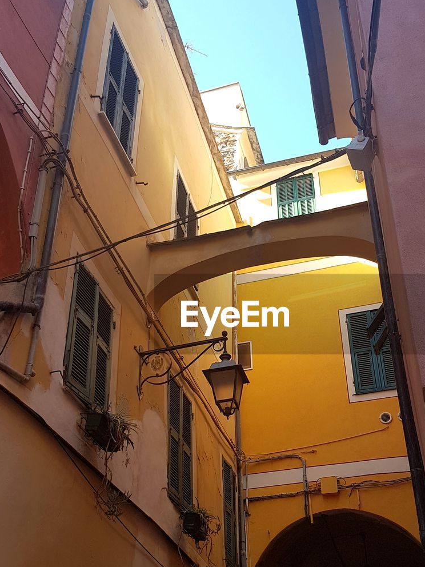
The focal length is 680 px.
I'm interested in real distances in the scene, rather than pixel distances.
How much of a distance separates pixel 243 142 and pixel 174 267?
12055mm

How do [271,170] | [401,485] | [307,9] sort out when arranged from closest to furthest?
[307,9], [401,485], [271,170]

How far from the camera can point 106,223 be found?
24.2ft

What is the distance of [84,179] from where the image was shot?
6.95 m

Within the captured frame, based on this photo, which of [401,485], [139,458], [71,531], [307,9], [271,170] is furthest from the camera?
[271,170]

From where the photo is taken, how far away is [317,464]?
10.7m

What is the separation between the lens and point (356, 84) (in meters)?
6.34

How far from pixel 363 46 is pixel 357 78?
30 centimetres

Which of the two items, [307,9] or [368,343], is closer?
[307,9]

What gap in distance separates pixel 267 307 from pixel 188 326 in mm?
3200

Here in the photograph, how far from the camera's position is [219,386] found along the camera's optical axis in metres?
7.44

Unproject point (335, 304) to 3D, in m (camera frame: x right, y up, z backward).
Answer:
(2.21, -0.38, -12.26)

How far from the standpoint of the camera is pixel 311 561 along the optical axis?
13.4m

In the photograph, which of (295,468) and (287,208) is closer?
(295,468)

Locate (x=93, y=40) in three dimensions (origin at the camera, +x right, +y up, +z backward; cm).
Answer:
(-134, 274, -791)

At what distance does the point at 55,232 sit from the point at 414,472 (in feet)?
11.7

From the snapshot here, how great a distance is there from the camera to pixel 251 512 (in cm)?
1069

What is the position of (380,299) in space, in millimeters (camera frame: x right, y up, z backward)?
(2951, -276, -11887)

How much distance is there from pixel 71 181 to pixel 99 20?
274 cm

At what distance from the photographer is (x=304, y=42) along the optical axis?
888 centimetres

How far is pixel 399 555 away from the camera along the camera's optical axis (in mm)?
13160

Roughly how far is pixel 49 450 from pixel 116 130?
4.22 m

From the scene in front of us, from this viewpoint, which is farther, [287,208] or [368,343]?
[287,208]
